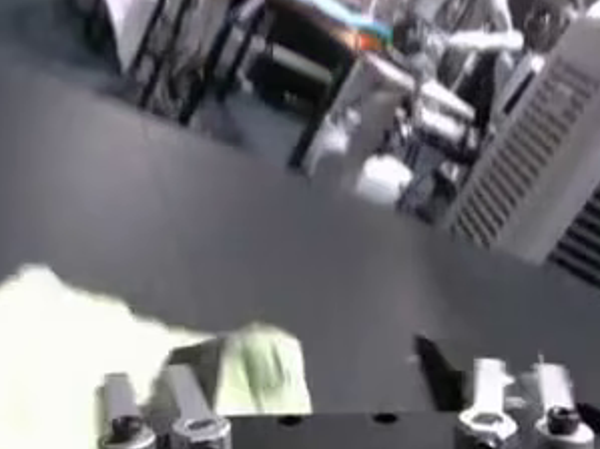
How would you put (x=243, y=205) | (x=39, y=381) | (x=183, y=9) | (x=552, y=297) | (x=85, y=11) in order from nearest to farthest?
(x=39, y=381), (x=243, y=205), (x=552, y=297), (x=183, y=9), (x=85, y=11)

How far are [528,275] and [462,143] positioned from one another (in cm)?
101.6

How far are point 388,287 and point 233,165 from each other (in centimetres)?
18.5

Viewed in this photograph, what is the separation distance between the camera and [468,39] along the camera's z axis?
2.70m

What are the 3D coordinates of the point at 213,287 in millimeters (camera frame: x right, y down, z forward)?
(-57, 41, 439)

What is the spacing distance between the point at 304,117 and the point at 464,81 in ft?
4.49

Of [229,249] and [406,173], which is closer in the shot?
[229,249]

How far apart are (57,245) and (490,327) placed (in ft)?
1.31

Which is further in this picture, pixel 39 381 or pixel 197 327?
pixel 197 327

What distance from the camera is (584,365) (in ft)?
2.14

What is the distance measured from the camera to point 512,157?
5.086 feet

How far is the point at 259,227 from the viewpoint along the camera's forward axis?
546 millimetres

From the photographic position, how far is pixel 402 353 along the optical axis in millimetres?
494

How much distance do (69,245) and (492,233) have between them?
48.91 inches

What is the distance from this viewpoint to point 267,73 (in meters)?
4.09

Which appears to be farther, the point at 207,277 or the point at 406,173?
the point at 406,173

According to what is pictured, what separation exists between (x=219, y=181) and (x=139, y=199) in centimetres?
10.9

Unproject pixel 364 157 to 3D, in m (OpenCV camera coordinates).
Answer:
(0.186, -0.196, 1.916)

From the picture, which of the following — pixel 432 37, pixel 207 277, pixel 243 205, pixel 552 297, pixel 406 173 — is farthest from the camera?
pixel 406 173

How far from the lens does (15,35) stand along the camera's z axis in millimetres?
2873

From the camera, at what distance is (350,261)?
1.912ft

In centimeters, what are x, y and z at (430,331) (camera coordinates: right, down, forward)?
(10.7, 8.7, 54.4)

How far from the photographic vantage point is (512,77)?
2042 mm
